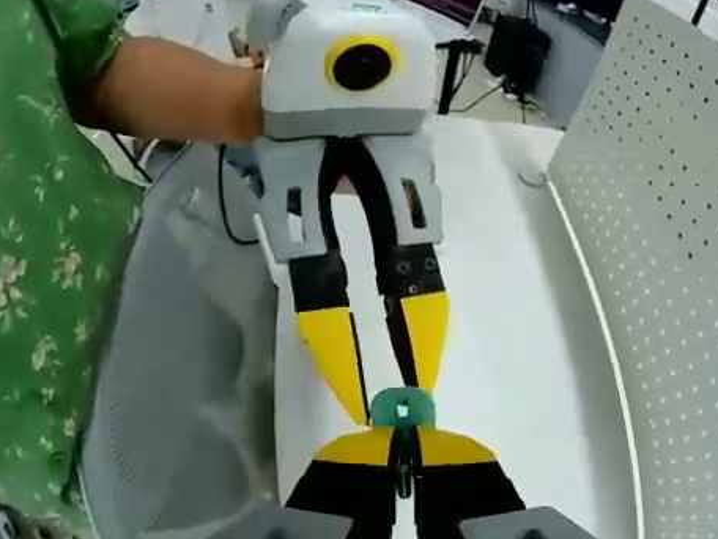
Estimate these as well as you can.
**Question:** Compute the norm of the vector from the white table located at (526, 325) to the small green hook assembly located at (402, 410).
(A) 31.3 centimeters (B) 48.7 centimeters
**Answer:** A

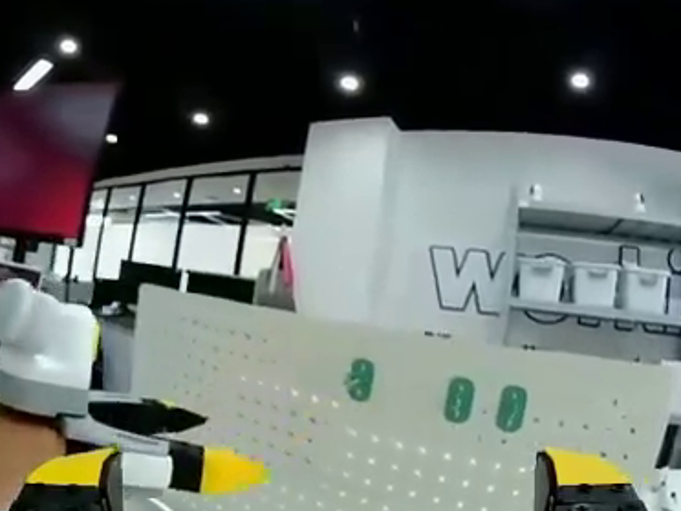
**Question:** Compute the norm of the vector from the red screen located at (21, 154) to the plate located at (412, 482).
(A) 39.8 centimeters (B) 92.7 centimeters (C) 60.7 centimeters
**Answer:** B

